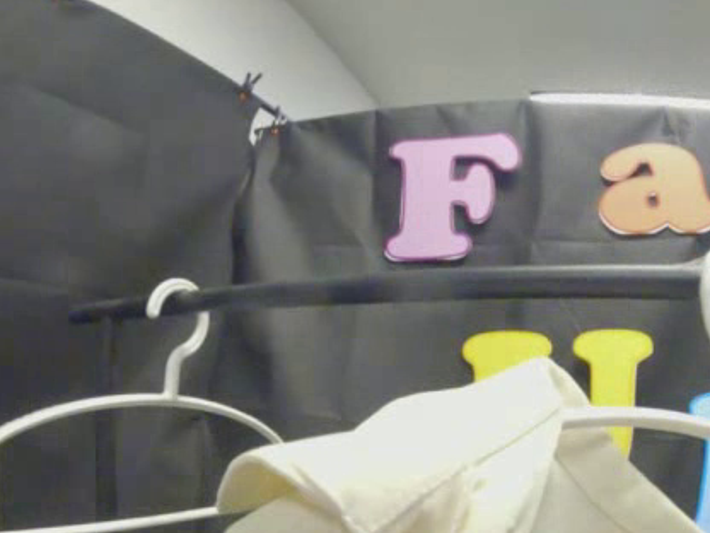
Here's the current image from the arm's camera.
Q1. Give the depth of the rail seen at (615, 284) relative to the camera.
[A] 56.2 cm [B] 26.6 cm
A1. B

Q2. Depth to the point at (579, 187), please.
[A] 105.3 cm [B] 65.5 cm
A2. A

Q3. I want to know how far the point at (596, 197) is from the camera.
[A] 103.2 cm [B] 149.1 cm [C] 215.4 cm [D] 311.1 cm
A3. A

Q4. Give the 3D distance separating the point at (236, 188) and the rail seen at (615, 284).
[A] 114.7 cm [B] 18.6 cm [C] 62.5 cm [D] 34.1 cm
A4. A

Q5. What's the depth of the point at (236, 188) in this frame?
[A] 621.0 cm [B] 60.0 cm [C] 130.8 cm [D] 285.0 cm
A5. C

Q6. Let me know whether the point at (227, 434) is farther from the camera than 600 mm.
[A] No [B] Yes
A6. B

